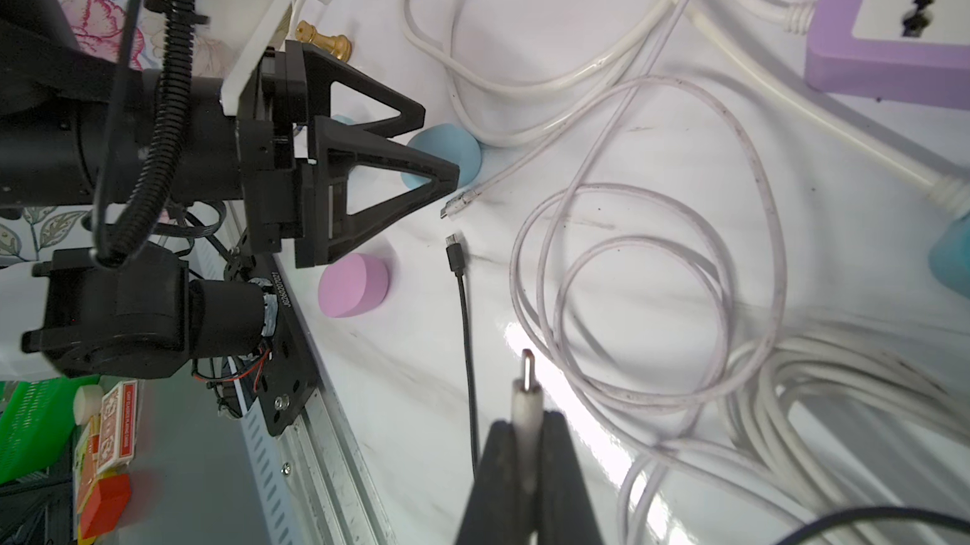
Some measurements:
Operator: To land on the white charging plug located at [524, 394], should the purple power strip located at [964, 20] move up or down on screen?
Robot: Down.
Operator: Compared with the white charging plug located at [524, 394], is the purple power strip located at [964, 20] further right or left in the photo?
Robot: Right.
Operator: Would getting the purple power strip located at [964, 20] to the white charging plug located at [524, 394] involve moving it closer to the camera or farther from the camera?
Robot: Closer.
